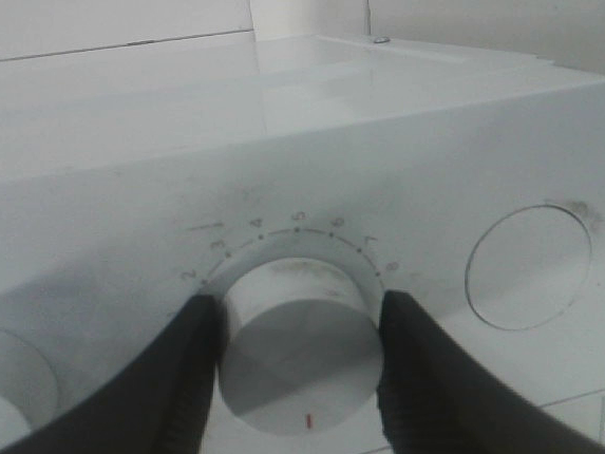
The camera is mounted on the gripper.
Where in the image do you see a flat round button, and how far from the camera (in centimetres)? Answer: x=526, y=266, 13.8 cm
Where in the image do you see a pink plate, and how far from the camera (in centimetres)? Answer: I don't see a pink plate.
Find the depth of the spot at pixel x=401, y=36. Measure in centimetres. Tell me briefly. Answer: Roughly 30.6 cm.
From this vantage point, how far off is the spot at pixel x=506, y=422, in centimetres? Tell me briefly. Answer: That's 7.3 cm.
